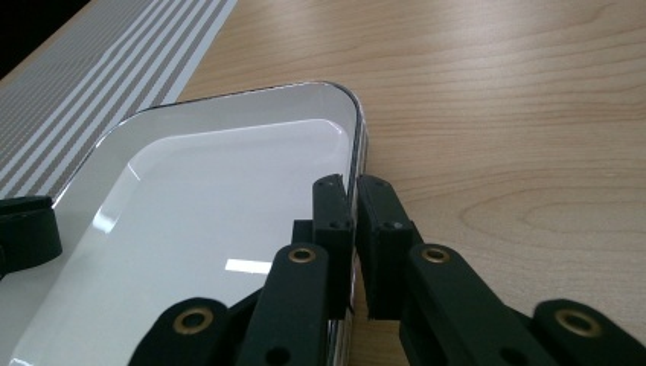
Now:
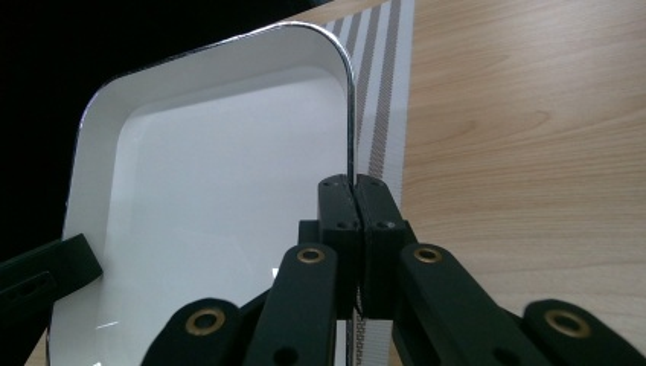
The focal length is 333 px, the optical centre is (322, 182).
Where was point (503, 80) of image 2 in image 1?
out of view
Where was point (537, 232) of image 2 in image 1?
[277, 50]
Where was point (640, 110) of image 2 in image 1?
out of view
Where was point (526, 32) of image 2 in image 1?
out of view
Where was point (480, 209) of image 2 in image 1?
[253, 45]
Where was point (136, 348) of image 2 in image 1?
out of view
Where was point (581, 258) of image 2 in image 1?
[293, 57]
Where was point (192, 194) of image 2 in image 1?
out of view
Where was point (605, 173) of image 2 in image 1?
[328, 17]
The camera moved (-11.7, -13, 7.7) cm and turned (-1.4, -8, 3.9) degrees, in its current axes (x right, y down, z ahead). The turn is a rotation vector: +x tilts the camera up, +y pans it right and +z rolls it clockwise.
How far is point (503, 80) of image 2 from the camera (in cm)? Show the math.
Same point in image 1: out of view, so can't triangulate
Estimated depth ≈ 23.4 cm
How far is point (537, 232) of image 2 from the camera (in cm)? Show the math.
Same point in image 1: (277, 50)
Lens distortion: small
Without the rotation = (277, 50) rotated by (1.4, 8, -3.9) degrees = (314, 44)
Parallax in x = 314 - 537 = -223 px
Pixels from centre = 314 - 322 = -8 px
Depth = (focal length · move right - pixels from centre · move ahead) / parallax = (333 · (-11.7) - (-8) · 7.7) / (-223) = (-3896.1 - (-61.6)) / (-223) = -3834.5 / (-223) = 17.2 cm
